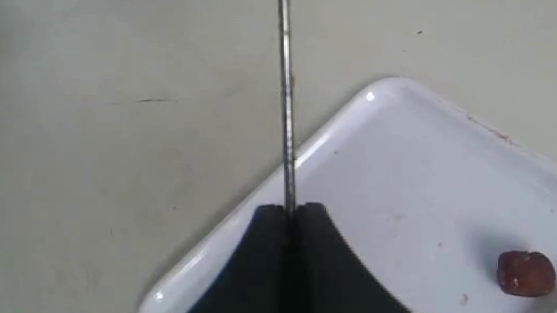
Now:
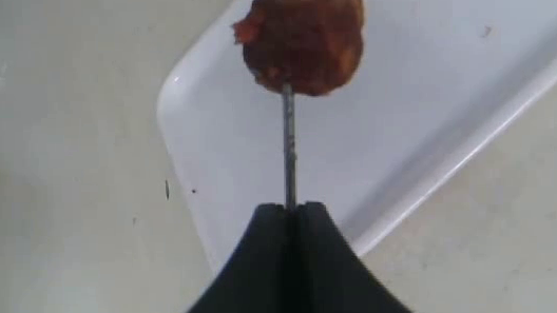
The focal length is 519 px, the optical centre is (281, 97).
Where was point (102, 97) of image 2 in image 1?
[67, 302]
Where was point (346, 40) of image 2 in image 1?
moved
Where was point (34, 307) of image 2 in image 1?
out of view
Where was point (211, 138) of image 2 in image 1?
out of view
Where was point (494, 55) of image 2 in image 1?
out of view
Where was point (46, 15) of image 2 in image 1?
[2, 194]
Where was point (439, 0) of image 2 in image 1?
[419, 260]
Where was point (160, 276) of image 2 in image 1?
out of view
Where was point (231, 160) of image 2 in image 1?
out of view
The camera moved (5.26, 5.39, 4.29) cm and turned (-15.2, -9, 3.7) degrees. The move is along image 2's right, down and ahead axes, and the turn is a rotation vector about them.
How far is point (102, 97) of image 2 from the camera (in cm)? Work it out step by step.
Same point in image 1: (67, 302)
Lens distortion: small
Without the rotation = (67, 302) rotated by (15.2, 9, -3.7) degrees = (176, 158)
Disparity in x = 176 − 102 = 74 px
Pixels from centre = 176 − 281 = -105 px
Depth = (focal length × move right − pixels from centre × move ahead) / disparity = (519 × 5.26 − (-105) × 4.29) / 74 = (2729.94 − (-450.45)) / 74 = 3180.39 / 74 = 43.0 cm
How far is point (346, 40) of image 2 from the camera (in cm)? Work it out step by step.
Same point in image 1: it moved, so can't triangulate
Estimated depth ≈ 10.3 cm
